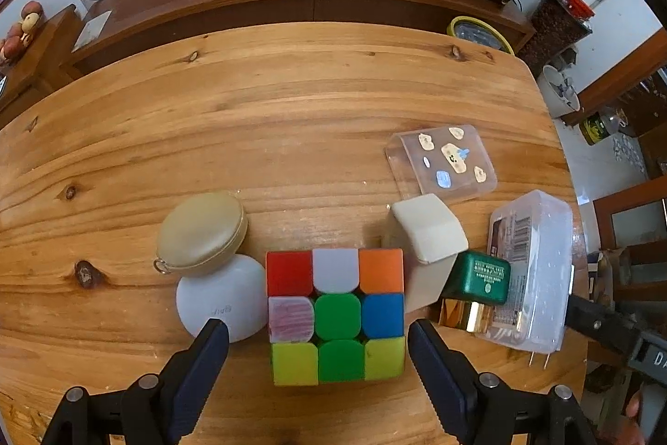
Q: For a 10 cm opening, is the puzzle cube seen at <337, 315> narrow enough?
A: yep
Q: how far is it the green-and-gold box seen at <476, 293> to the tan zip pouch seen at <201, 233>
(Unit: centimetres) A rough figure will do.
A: 14 cm or so.
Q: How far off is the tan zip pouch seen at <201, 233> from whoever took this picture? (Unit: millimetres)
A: 128 mm or so.
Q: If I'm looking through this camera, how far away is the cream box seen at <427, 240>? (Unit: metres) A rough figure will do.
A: About 0.11 m from the camera.
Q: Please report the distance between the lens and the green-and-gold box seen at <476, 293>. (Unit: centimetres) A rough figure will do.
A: 13 cm, roughly.
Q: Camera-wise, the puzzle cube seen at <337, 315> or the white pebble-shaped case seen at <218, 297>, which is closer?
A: The closer one is the puzzle cube.
